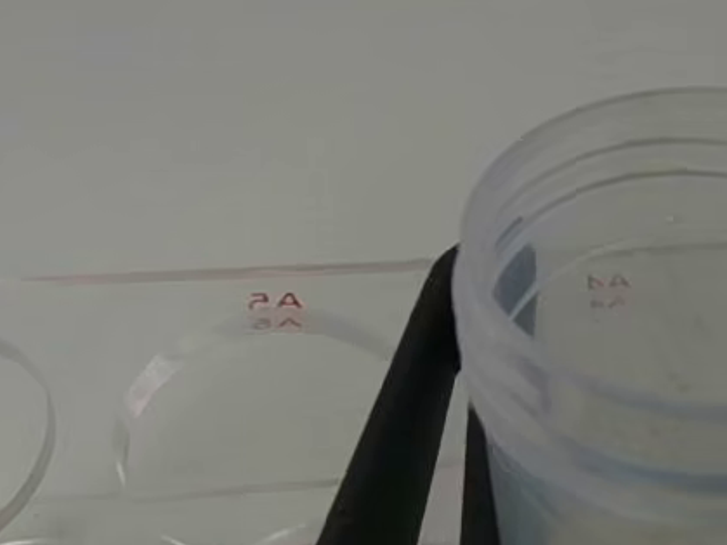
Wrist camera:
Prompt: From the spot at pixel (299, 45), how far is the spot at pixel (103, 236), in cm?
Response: About 7.7 cm, straight-line.

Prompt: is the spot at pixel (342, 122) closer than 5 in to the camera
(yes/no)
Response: No

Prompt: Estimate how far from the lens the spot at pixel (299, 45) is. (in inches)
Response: Looks like 12.4 in.

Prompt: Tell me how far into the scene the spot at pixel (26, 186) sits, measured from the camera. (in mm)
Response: Approximately 293 mm.

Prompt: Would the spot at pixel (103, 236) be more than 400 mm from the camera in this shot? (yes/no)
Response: No

